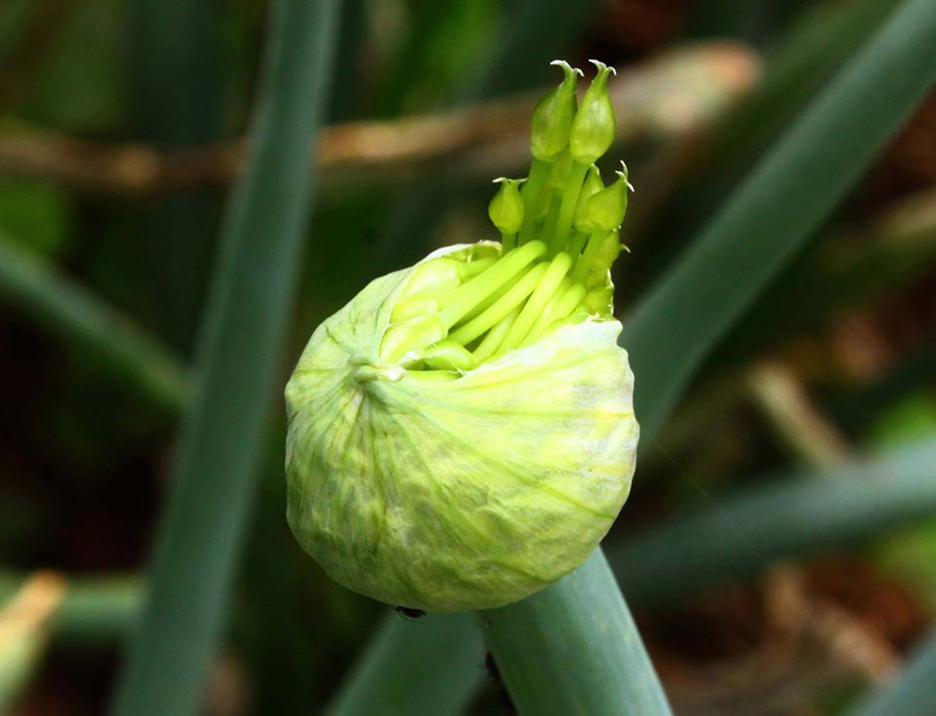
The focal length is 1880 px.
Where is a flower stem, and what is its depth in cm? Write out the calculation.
Location: (488, 282)
Edge pixels: (441, 317), (541, 241)
Size in the image = sqrt((541 - 441)**2 + (317 - 241)**2) = 126 px
True size ~ 1.0 cm
Depth = focal length * true size / size in the image = 1880 * 1.0 / 126 = 14.9 cm
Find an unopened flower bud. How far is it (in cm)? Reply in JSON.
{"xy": [593, 120], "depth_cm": 15.8}
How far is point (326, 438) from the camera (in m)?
0.15
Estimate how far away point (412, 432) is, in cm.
14.7
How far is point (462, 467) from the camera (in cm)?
14.6
